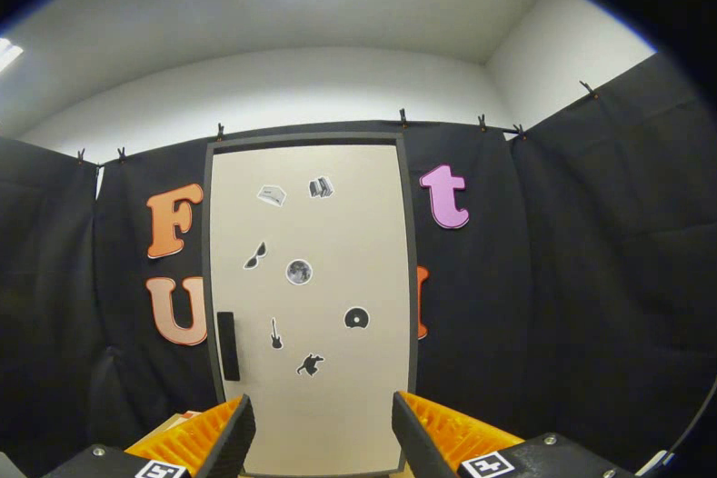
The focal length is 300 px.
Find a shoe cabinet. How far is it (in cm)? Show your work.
Location: (309, 309)
Edges: (205, 313), (420, 301)
Size in the image = sqrt((420 - 205)**2 + (313 - 301)**2) = 215 px
Physical size ~ 36.2 cm
Distance = focal length * physical size / size in the image = 300 * 36.2 / 215 = 50.5 cm
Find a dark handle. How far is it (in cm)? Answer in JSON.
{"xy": [229, 345], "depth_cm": 46.9}
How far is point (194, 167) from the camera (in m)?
0.986
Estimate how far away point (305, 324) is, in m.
0.474
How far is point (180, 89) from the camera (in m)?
1.109
